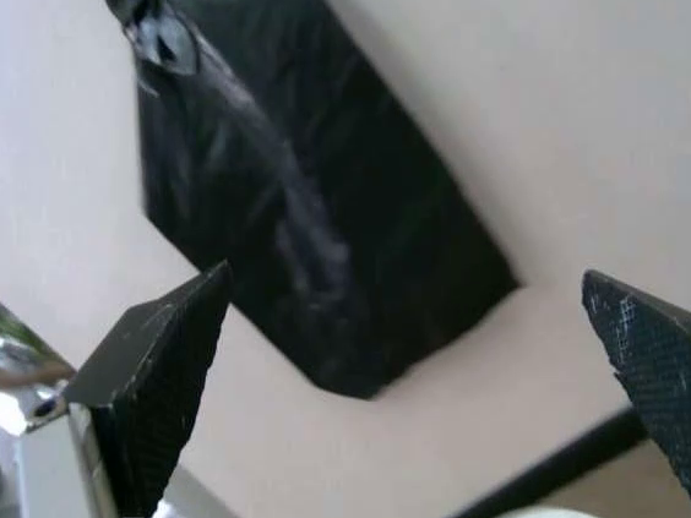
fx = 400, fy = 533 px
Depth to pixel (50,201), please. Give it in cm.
62.7
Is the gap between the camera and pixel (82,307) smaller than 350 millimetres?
no
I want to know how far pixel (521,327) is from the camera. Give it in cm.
51.9
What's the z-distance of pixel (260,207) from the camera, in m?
0.490
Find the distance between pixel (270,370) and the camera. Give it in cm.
66.5
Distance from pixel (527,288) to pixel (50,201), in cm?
70.7
